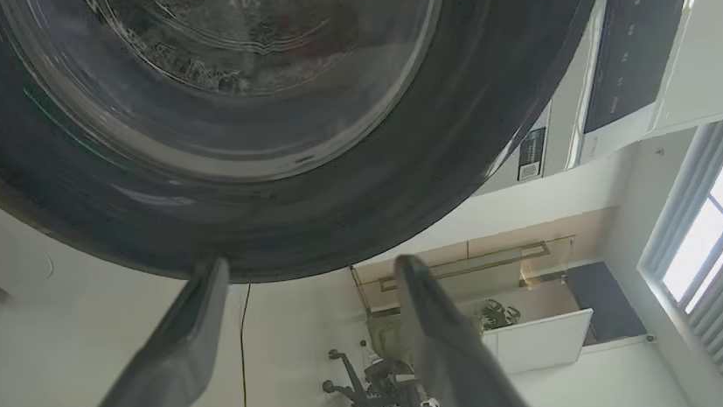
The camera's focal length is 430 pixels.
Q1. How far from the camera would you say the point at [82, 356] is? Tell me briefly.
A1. About 60.8 cm.

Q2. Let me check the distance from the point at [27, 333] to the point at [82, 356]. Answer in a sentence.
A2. My estimate is 10.9 cm.

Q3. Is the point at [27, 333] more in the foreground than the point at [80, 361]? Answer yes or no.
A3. yes

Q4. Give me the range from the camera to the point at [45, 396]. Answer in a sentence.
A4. It's 52.3 cm away.

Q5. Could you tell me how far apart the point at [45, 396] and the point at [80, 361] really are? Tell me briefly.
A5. Just about 8.2 cm.

